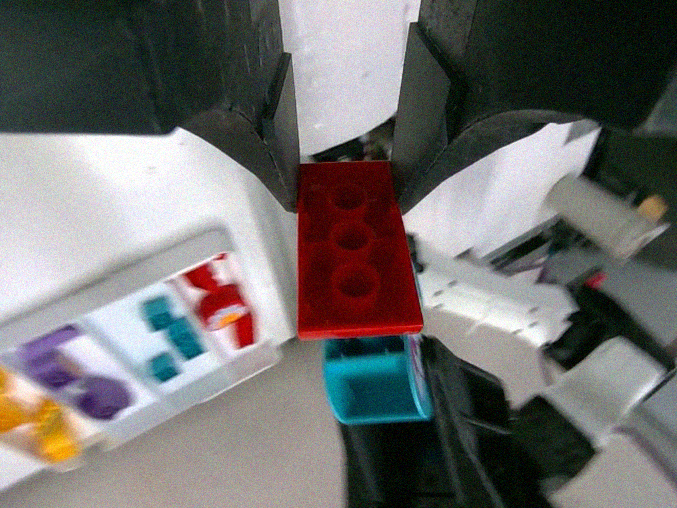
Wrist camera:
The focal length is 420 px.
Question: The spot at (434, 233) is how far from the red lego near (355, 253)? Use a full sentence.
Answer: The real-world distance between the red lego near (355, 253) and the spot at (434, 233) is approximately 635 mm.

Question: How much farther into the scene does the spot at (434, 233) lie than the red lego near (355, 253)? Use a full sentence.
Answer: With the red lego near (355, 253) set to zero depth, the spot at (434, 233) sits at 609 mm.

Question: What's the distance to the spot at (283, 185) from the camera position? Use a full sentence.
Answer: The estimated depth of the spot at (283, 185) from the camera is 113 mm.

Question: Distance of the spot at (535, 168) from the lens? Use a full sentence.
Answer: The spot at (535, 168) lies at roughly 754 mm from the camera.

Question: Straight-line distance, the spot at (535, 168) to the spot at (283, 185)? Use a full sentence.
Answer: From the spot at (535, 168) to the spot at (283, 185) it is 764 mm.

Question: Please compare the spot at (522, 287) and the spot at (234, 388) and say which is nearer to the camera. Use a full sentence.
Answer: Measured from the camera, the closer of the spot at (522, 287) and the spot at (234, 388) is the spot at (522, 287).

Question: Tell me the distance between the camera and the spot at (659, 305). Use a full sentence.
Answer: The image puts the spot at (659, 305) at a depth of 2260 mm.

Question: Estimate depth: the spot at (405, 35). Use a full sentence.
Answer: From the viewpoint of this photo, the spot at (405, 35) is 444 mm away.

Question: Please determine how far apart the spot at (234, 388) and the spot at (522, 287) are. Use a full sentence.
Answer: A straight line from the spot at (234, 388) to the spot at (522, 287) would be 494 mm long.

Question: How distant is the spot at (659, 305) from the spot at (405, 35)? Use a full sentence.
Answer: Between the spot at (405, 35) and the spot at (659, 305), the distance is 2563 mm.

